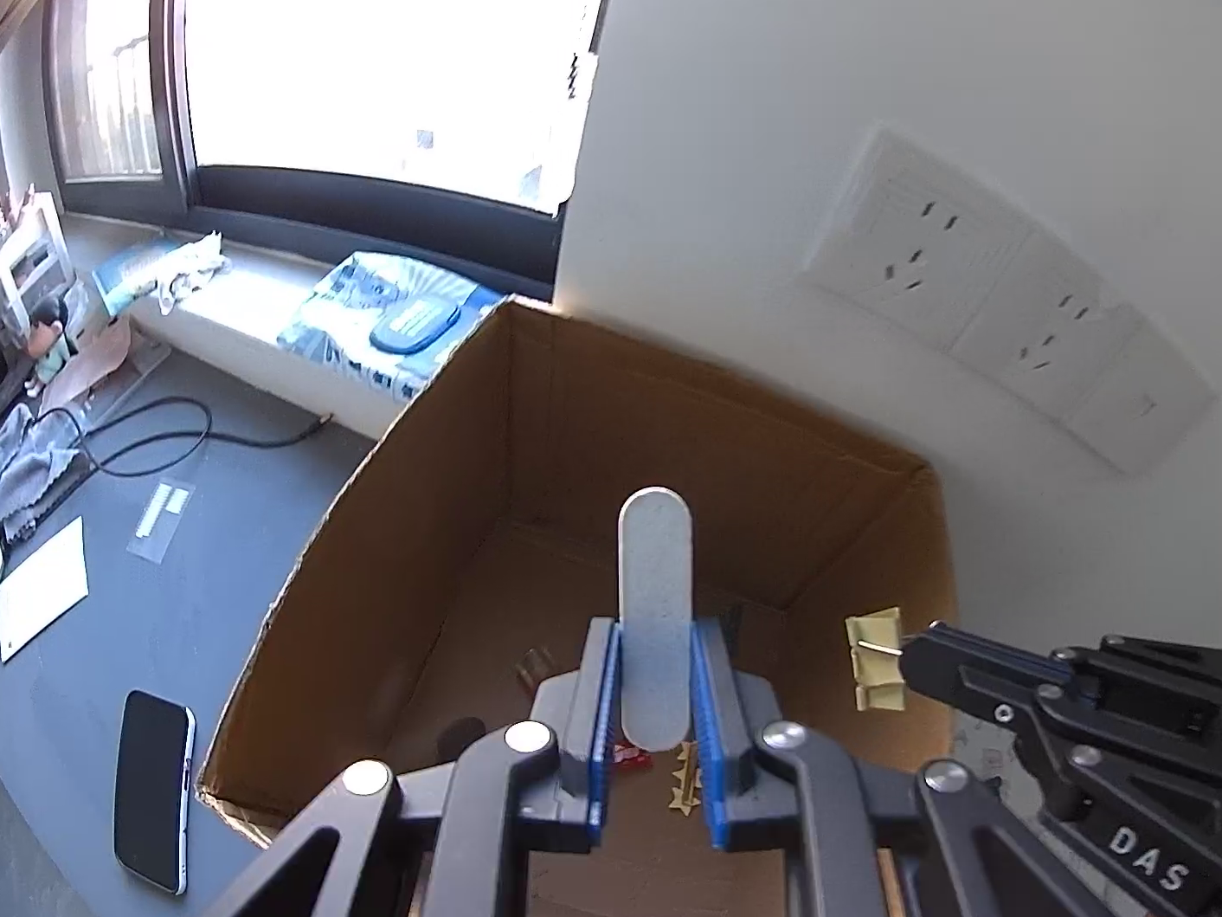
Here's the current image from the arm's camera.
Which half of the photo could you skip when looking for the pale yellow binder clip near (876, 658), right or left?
left
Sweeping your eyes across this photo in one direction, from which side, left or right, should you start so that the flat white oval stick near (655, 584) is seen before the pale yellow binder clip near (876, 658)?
left
